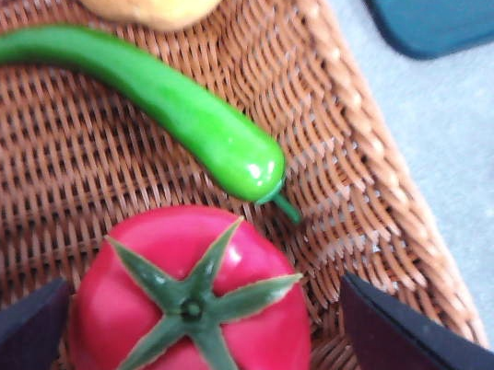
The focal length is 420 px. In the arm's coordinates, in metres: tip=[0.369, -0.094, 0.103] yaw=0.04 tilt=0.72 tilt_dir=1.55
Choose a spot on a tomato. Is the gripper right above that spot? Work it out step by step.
Tomato: pixel (116, 314)
Where the gripper would land: (209, 286)
Offset right in the image ≈ -0.027 m
Offset up in the image ≈ -0.007 m
Image right, in the arm's axes = (cos(yaw), sin(yaw)) = (cos(0.04), sin(0.04)) = (0.999, 0.040)
Image up, in the arm's axes = (-sin(yaw), cos(yaw)) = (-0.040, 0.999)
Move = offset right * image right + offset up * image up = -0.027 * (0.999, 0.040) + (-0.007) * (-0.040, 0.999) = (-0.027, -0.008) m
New position = tip + move = (0.369, -0.094) + (-0.027, -0.008) = (0.342, -0.102) m
Length of the move = sqrt((-0.027)^2 + (-0.008)^2) = 0.028 m
Lined up (within 0.02 m)? 0.028 >= 0.02, so no
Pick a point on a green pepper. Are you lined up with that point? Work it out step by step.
Green pepper: pixel (245, 160)
Where the gripper would land: (209, 286)
Offset right in the image ≈ 0.017 m
Offset up in the image ≈ 0.055 m
Image right, in the arm's axes = (cos(yaw), sin(yaw)) = (cos(0.04), sin(0.04)) = (0.999, 0.040)
Image up, in the arm's axes = (-sin(yaw), cos(yaw)) = (-0.040, 0.999)
Move = offset right * image right + offset up * image up = 0.017 * (0.999, 0.040) + 0.055 * (-0.040, 0.999) = (0.015, 0.056) m
New position = tip + move = (0.369, -0.094) + (0.015, 0.056) = (0.384, -0.038) m
Length of the move = sqrt(0.015^2 + 0.056^2) = 0.058 m
Lined up (within 0.02 m)? 0.058 >= 0.02, so no
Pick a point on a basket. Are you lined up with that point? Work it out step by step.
Basket: pixel (29, 157)
Where the gripper would land: (209, 286)
Offset right in the image ≈ -0.080 m
Offset up in the image ≈ 0.067 m
Image right, in the arm's axes = (cos(yaw), sin(yaw)) = (cos(0.04), sin(0.04)) = (0.999, 0.040)
Image up, in the arm's axes = (-sin(yaw), cos(yaw)) = (-0.040, 0.999)
Move = offset right * image right + offset up * image up = -0.080 * (0.999, 0.040) + 0.067 * (-0.040, 0.999) = (-0.083, 0.064) m
New position = tip + move = (0.369, -0.094) + (-0.083, 0.064) = (0.286, -0.030) m
Length of the move = sqrt((-0.083)^2 + 0.064^2) = 0.105 m
Lined up (within 0.02 m)? 0.105 >= 0.02, so no
